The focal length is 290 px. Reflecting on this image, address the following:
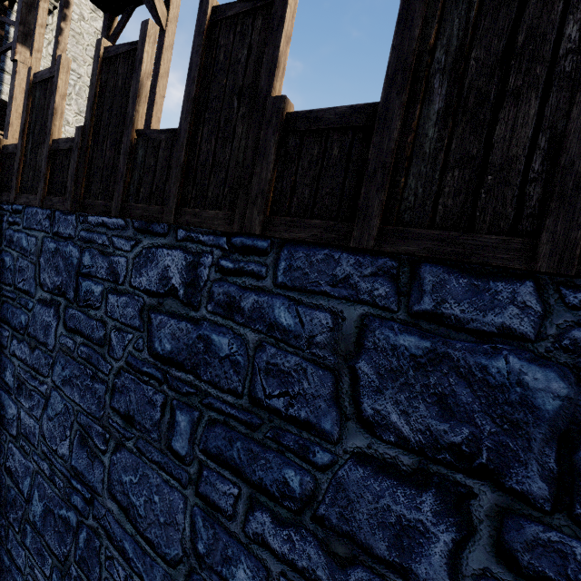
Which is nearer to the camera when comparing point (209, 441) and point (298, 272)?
point (298, 272)

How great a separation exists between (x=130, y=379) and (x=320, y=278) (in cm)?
254

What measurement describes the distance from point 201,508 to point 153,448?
0.79 m

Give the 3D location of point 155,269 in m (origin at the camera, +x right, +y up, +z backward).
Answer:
(-1.45, 0.23, -3.13)

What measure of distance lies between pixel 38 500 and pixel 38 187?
15.0 ft

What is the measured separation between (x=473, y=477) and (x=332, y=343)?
44.0 inches

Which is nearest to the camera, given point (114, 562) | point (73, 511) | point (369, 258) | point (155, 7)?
point (369, 258)

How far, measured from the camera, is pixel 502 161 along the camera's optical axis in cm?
165

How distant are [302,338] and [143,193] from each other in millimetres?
2434

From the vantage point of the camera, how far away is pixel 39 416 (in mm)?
4250

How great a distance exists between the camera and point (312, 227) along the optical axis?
7.16ft

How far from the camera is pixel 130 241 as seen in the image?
3.37 metres

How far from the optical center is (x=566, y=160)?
148cm

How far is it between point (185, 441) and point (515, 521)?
2564 millimetres

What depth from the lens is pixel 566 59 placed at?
5.03ft

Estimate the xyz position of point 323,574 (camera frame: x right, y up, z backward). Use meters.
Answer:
(0.24, -2.05, -2.10)

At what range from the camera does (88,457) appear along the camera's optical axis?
3598mm

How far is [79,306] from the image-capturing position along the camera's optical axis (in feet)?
12.6

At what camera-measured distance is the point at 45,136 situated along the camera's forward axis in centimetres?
433

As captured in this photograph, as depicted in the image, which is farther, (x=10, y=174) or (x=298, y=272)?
(x=10, y=174)

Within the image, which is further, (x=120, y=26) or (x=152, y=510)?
(x=120, y=26)

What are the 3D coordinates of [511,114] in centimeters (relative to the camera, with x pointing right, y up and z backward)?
(125, 99, -164)

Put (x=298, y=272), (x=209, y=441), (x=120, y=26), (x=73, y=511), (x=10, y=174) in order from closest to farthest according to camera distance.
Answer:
(x=298, y=272)
(x=209, y=441)
(x=73, y=511)
(x=10, y=174)
(x=120, y=26)
